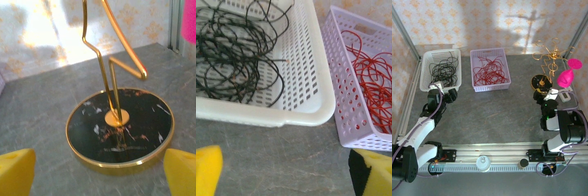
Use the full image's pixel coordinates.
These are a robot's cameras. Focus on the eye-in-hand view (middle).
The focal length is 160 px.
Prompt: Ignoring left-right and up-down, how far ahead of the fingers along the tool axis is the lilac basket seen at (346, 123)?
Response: ~15.5 cm

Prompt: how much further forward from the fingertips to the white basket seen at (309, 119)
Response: ~6.2 cm

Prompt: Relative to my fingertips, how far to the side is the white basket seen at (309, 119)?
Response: 2.4 cm right

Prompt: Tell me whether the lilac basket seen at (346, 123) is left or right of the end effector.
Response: right

